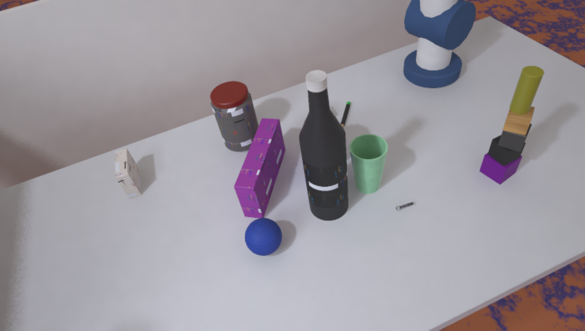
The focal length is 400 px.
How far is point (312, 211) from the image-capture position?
763 mm

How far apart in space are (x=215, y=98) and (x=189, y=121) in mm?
354

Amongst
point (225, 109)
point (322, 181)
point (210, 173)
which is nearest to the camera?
point (322, 181)

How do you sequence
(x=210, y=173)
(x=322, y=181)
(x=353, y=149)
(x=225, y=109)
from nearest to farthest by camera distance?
(x=322, y=181)
(x=353, y=149)
(x=225, y=109)
(x=210, y=173)

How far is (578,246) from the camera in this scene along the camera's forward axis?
654 mm

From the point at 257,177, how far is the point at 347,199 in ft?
0.569

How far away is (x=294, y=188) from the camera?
32.16 inches

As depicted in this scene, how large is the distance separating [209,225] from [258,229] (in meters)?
0.146

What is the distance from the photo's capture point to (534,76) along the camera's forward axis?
0.602 m

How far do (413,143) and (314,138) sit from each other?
0.339m

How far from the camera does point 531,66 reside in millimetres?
618

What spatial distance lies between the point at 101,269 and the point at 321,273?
412 millimetres

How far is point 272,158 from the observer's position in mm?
804

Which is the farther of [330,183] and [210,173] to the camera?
[210,173]

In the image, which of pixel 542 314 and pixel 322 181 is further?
pixel 542 314

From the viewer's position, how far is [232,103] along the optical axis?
810 millimetres

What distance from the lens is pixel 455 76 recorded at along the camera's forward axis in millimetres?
968

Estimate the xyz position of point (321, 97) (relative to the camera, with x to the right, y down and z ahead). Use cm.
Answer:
(4.1, -9.8, 56.9)

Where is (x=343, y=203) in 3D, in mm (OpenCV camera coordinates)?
(94, 71, 731)

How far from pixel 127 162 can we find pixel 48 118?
31.9cm

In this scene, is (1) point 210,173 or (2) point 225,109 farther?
(1) point 210,173

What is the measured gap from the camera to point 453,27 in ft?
2.841

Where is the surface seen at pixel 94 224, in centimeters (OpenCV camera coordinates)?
(-41.0, 12.2, 82.0)
